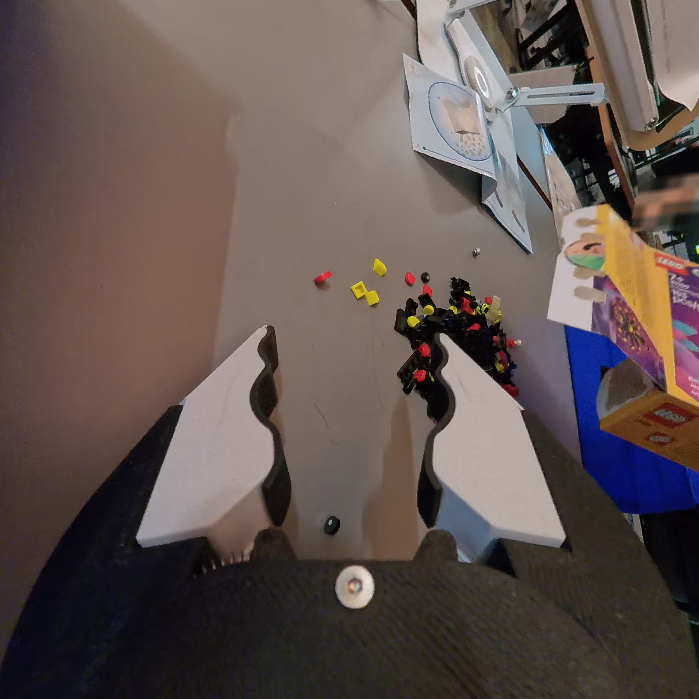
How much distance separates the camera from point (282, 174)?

18.3 centimetres

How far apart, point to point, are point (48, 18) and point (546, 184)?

67.1 centimetres

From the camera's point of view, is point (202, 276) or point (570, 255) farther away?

Point (570, 255)

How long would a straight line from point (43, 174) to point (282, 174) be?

10.2 centimetres

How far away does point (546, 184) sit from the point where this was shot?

58.4 centimetres

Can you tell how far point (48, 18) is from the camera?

12.6 centimetres

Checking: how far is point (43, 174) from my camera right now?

11.4 centimetres

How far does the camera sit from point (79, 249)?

11.6 centimetres

